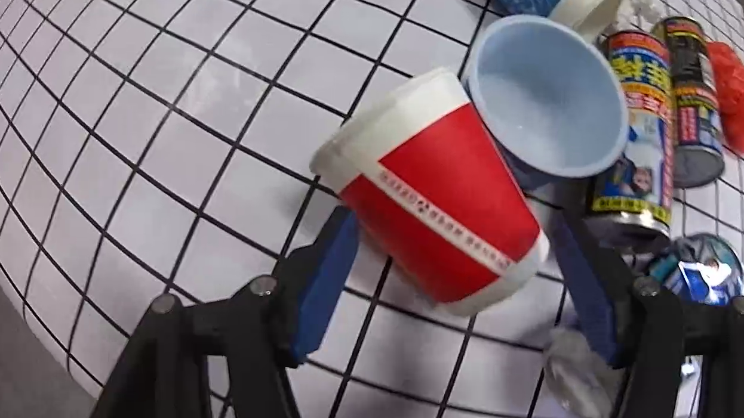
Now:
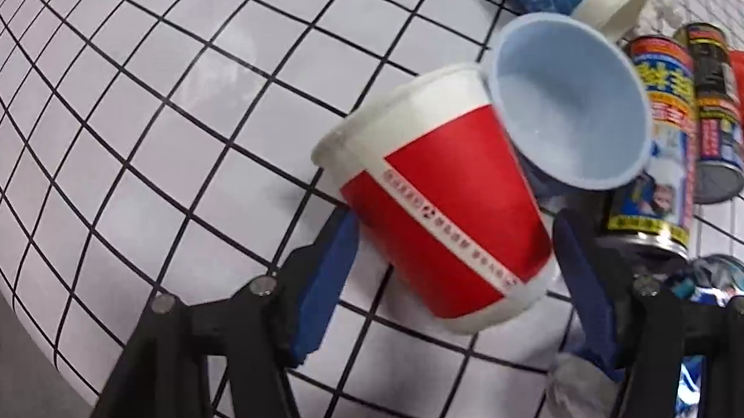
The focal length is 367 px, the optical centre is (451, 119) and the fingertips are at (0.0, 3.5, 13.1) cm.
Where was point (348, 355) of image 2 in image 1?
[355, 339]
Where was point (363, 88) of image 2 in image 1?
[359, 89]
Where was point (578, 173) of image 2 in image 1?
[561, 163]
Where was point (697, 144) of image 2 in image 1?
[675, 130]
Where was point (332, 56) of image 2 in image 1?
[329, 60]
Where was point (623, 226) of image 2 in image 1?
[606, 207]
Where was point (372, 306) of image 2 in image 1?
[376, 291]
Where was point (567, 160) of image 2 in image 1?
[549, 151]
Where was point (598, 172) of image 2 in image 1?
[578, 160]
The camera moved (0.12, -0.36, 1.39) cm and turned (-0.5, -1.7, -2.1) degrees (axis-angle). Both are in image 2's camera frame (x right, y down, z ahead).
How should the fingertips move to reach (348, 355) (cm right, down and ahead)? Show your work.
In image 1: (355, 339)
Lens distortion: too large to triangulate
Estimated depth ≈ 12.7 cm
Right of the camera ≈ -4.4 cm
Down from the camera ≈ 10.0 cm
From the fingertips = (right, down, depth) − fingertips = (-4.4, 10.0, 12.7) − (0.0, 3.5, 13.1) = (-4.4, 6.5, -0.4) cm
Between the fingers? no
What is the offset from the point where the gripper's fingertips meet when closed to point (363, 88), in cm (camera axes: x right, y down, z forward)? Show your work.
In image 1: (359, 89)
Lens distortion: small
Corrected for the turn = (359, 89) rotated by (0.5, 1.7, 2.1) degrees = (372, 83)
Parallax in x = 372 − 363 = 9 px, too small to triangulate
Estimated depth ≈ 18.2 cm
Right of the camera = (x − centre x) × depth ÷ focal length = (363 − 451) × 18.2 ÷ 367 = -4.4 cm
Down from the camera = (y − centre y) × depth ÷ focal length = (88 − 119) × 18.2 ÷ 367 = -1.5 cm
From the fingertips = (right, down, depth) − fingertips = (-4.4, -1.5, 18.2) − (0.0, 3.5, 13.1) = (-4.4, -5.0, 5.1) cm
Between the fingers? no
